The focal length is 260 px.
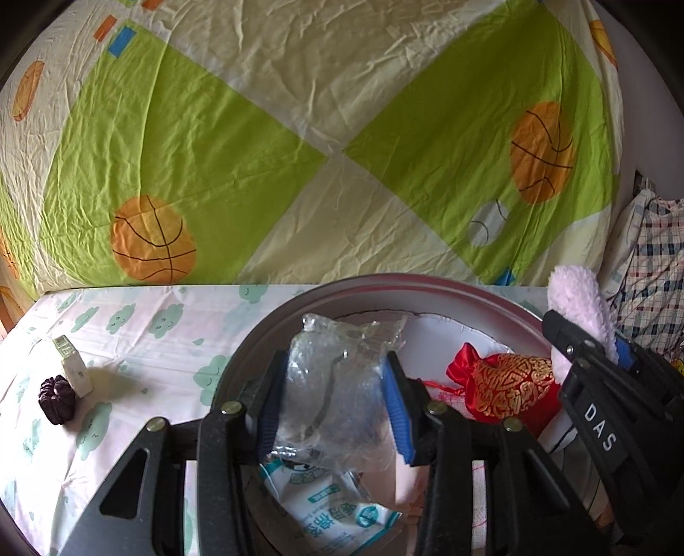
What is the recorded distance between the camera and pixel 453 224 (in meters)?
0.312

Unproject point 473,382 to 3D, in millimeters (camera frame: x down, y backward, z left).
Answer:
(64, -160, -99)

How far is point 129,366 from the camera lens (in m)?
0.216

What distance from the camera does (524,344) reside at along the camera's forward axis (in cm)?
20.5

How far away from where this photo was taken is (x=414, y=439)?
65mm

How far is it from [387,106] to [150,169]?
10.71 inches

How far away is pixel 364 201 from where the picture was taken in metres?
0.296

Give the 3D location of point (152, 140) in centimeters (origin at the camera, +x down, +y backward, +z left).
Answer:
(-17.1, -20.3, 20.5)

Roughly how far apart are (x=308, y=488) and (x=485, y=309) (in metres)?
0.227

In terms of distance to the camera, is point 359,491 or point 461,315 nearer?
point 359,491

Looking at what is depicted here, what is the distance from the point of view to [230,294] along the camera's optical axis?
332mm

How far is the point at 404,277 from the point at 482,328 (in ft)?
0.336

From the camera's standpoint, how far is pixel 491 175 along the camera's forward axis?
26.9 cm

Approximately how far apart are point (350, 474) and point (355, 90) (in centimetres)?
31.0

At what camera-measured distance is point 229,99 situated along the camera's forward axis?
19.5 cm

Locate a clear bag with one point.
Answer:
(338, 394)

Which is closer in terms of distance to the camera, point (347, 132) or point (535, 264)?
point (347, 132)

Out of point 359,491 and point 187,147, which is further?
point 187,147
